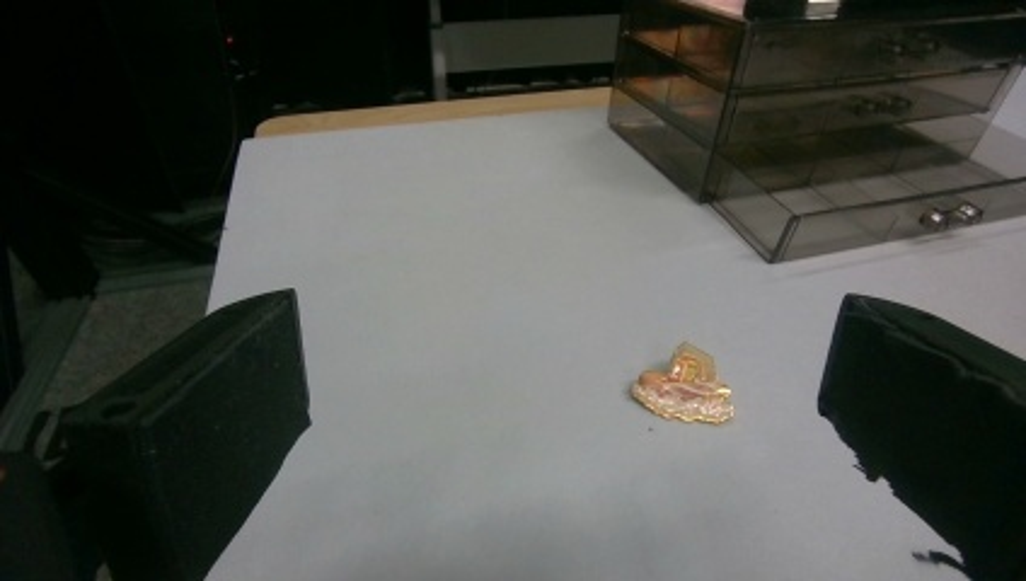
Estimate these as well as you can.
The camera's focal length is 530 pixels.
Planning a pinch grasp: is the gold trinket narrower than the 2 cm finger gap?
Nope.
